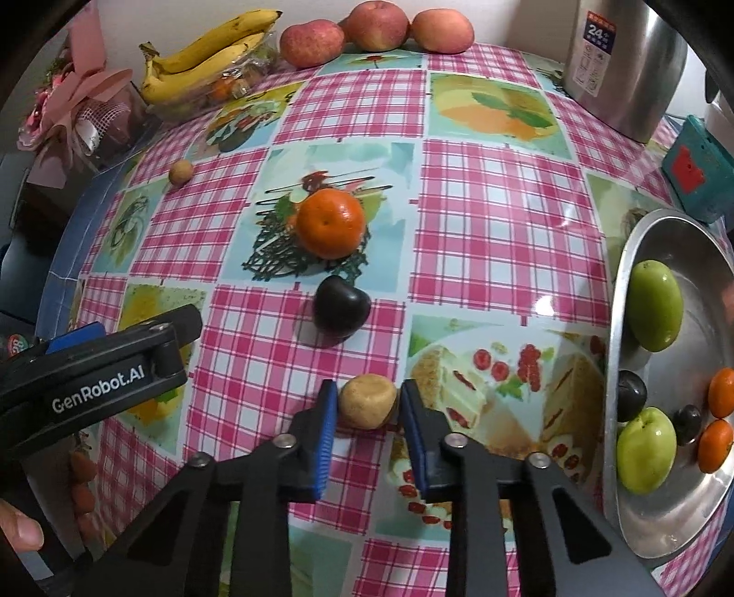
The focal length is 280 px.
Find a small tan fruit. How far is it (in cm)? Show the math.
Position in the image: (368, 397)
Opposite edges: (339, 396), (394, 407)
Apparent size = sqrt((394 - 339)^2 + (407 - 396)^2) = 56 px
Real size: about 2.3 cm
Distance = focal length * real size / apparent size = 280 * 2.3 / 56 = 11.5 cm
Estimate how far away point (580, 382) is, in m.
0.11
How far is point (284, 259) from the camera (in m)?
0.16
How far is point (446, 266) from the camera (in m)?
0.14
